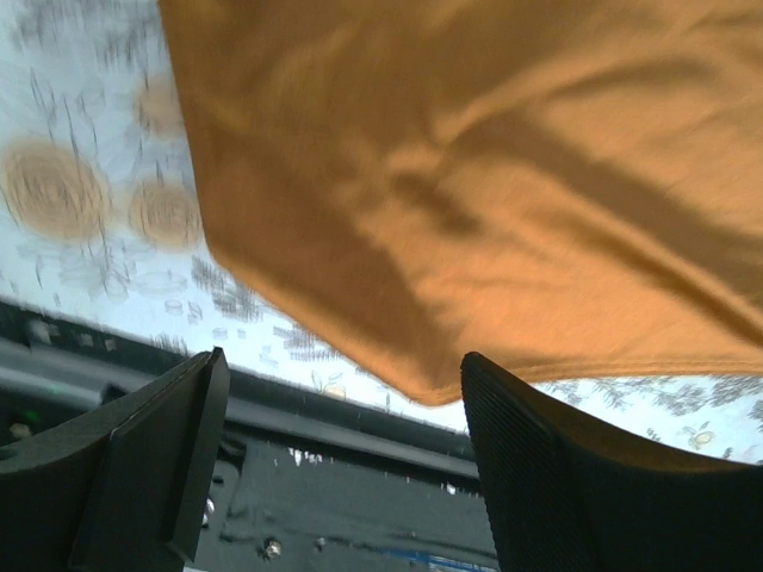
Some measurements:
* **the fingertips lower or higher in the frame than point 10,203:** Lower
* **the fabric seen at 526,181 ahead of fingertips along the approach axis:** 5.9 cm
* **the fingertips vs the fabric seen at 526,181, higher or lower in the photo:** Lower
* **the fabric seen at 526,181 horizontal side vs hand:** Right
